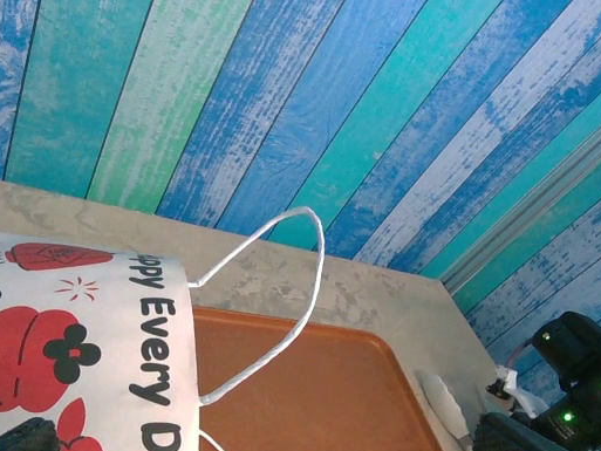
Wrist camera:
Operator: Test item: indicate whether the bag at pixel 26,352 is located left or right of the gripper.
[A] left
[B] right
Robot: A
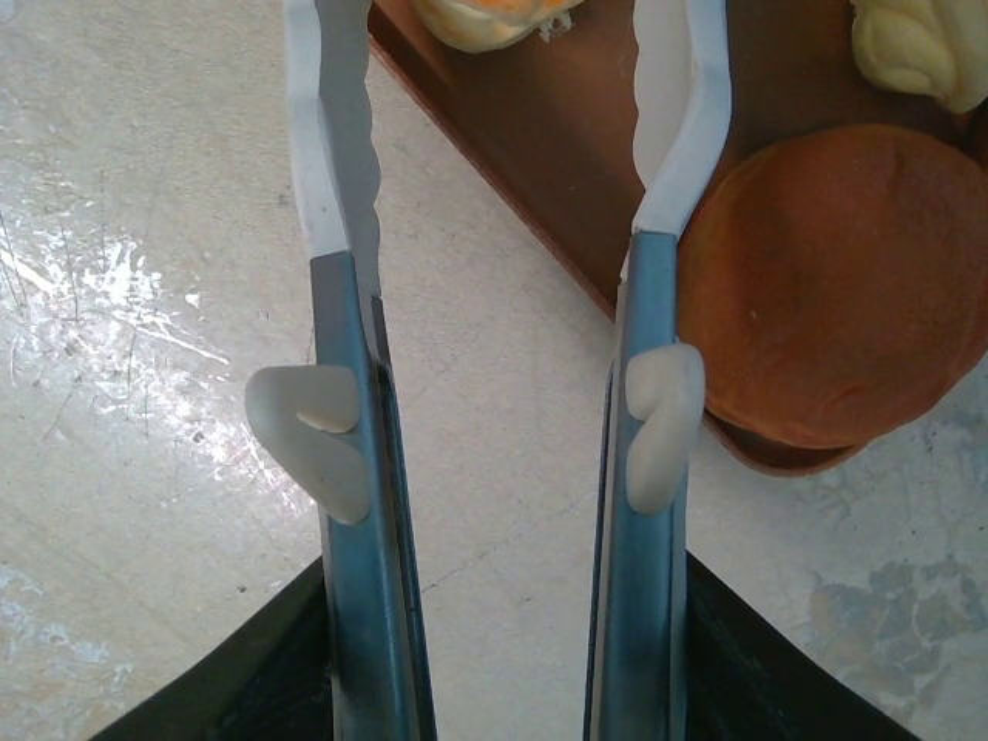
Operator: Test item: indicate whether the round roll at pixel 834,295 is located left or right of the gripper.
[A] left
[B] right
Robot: B
